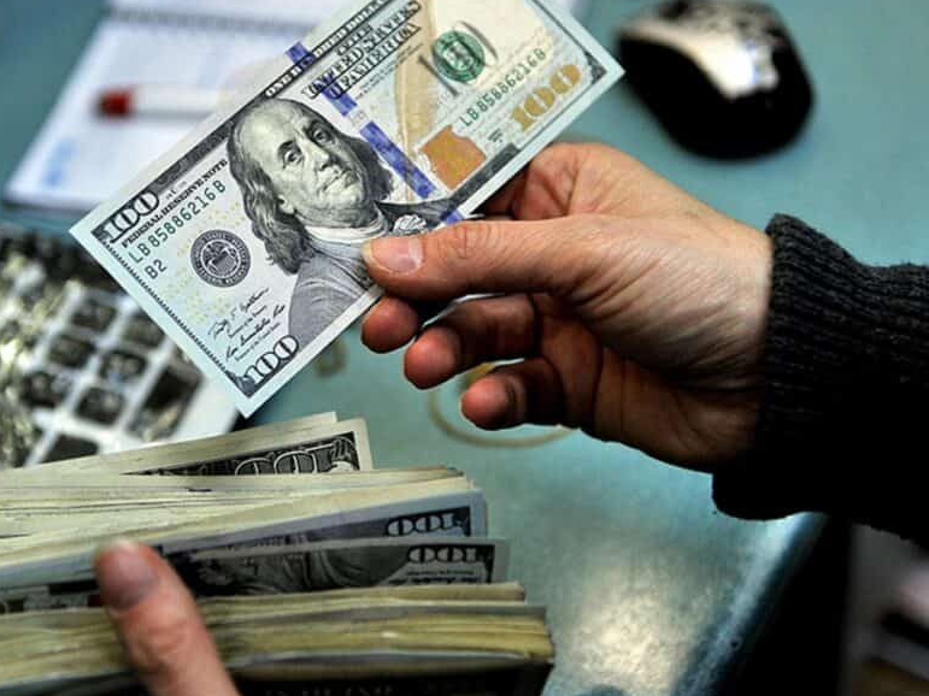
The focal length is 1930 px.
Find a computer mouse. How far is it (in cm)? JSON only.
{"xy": [717, 75], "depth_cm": 81.4}
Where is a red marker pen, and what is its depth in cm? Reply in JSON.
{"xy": [157, 101], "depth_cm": 87.4}
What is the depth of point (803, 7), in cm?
89.7
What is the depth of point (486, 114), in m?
0.718
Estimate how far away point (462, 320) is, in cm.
73.1
